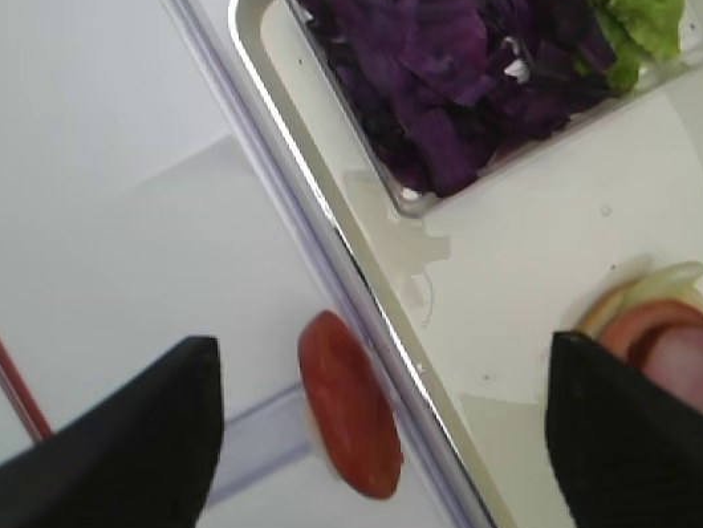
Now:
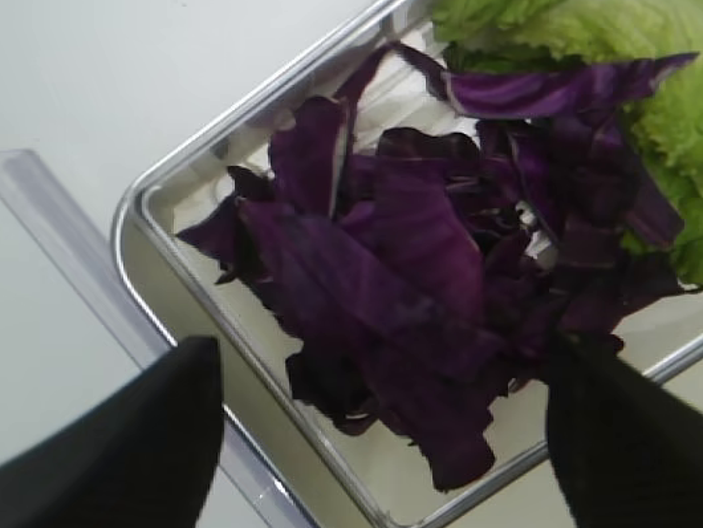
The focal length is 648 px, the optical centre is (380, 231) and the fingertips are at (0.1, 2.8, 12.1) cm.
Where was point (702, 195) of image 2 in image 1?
[630, 36]
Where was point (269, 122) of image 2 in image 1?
out of view
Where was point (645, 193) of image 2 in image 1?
[593, 33]
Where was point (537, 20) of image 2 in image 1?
out of view
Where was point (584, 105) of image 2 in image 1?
out of view
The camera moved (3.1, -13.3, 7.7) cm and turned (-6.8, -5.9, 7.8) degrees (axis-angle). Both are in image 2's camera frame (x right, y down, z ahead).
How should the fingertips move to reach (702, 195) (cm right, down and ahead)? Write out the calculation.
Match in image 1: (630, 36)
Lens distortion: small
Corrected for the turn = (630, 36) rotated by (6.8, 5.9, -7.8) degrees = (687, -103)
Disparity in y = -103 - 195 = -298 px
Pixels from centre = -103 - 231 = -334 px
Depth = (focal length * move down - pixels from centre * move ahead) / disparity = (648 * (-13.3) - (-334) * 7.7) / (-298) = (-8618.4 - (-2571.8)) / (-298) = -6046.6 / (-298) = 20.3 cm
Right of the camera = (x - centre x) * depth / focal length = (702 - 380) * 20.3 / 648 = 10.1 cm
Down from the camera = (y - centre y) * depth / focal length = (195 - 231) * 20.3 / 648 = -1.1 cm
Offset = (right, down, depth) - fingertips = (10.1, -1.1, 20.3) - (0.1, 2.8, 12.1) = (10.0, -3.9, 8.2) cm
Would the fingertips close on that exact spot? no
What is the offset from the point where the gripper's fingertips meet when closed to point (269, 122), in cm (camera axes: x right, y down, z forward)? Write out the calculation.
Match in image 1: out of view, so can't triangulate
Estimated depth ~ 20.7 cm
Right of the camera = (x - centre x) * depth / focal length = (269 - 380) * 20.7 / 648 = -3.5 cm
Down from the camera = (y - centre y) * depth / focal length = (122 - 231) * 20.7 / 648 = -3.5 cm
Offset = (right, down, depth) - fingertips = (-3.5, -3.5, 20.7) - (0.1, 2.8, 12.1) = (-3.6, -6.3, 8.6) cm
Would the fingertips close on that exact spot? no
